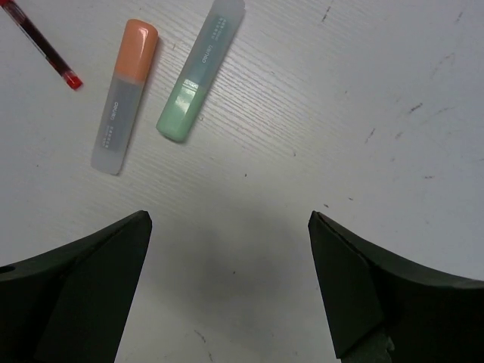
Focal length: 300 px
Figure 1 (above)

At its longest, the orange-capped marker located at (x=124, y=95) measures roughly 0.12 metres.
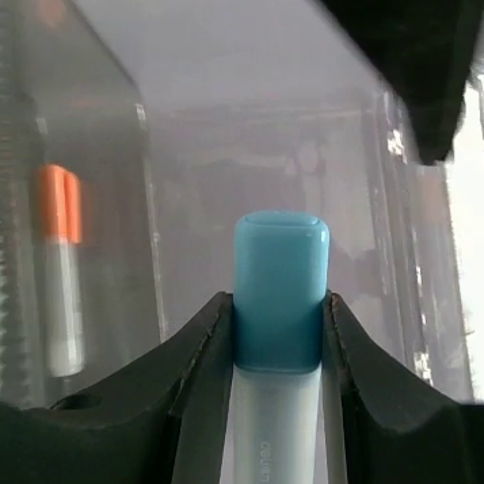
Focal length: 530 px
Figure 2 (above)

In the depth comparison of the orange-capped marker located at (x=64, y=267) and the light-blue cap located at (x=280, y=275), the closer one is the light-blue cap.
